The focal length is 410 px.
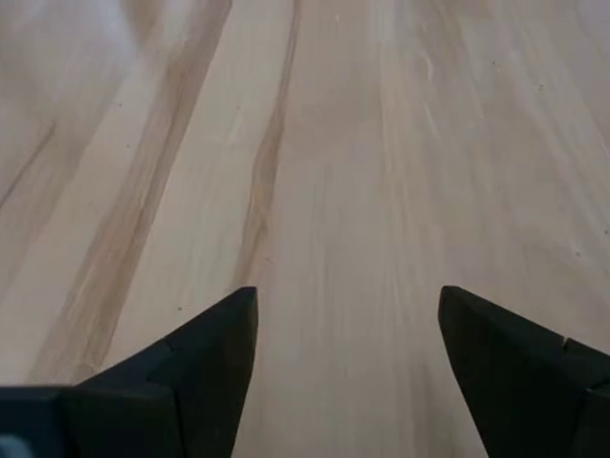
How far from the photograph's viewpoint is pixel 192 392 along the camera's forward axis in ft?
0.206

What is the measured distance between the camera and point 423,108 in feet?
0.633

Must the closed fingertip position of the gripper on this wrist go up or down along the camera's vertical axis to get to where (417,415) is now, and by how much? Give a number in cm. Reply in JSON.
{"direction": "down", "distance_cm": 3.4}

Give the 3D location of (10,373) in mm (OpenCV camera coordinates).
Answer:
(-95, 47, 132)

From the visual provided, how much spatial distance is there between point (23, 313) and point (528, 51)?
0.850ft

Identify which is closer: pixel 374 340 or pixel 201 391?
pixel 201 391

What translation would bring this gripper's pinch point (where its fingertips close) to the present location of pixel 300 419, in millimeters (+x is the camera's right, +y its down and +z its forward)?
(-13, 36, 8)

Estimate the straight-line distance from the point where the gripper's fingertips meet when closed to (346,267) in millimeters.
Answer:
37

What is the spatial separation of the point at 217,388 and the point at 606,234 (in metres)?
0.145

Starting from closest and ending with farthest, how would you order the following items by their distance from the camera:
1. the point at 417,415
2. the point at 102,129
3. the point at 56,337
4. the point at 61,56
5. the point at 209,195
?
the point at 417,415, the point at 56,337, the point at 209,195, the point at 102,129, the point at 61,56

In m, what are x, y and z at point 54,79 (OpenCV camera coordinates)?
(-0.143, -0.085, 0.234)

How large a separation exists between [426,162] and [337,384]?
99 millimetres

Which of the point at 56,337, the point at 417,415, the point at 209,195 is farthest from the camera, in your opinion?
the point at 209,195

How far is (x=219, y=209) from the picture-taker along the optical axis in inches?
6.55

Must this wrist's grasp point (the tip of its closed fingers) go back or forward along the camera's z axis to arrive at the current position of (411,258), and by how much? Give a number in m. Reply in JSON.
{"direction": "forward", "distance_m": 0.037}

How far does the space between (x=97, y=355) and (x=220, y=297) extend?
0.043 metres

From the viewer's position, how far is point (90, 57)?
24.5 cm

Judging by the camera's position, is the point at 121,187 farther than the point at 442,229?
Yes

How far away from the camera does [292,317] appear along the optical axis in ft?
0.446

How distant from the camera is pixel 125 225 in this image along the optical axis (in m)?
0.165

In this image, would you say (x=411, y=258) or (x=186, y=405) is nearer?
(x=186, y=405)

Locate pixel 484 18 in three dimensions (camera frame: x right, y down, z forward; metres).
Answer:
(0.105, -0.122, 0.237)

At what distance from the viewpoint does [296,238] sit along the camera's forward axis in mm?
155

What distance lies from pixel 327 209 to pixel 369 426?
0.261 ft

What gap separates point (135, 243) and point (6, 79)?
161 mm

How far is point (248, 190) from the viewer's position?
6.74 inches

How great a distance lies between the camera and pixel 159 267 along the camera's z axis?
15.2cm
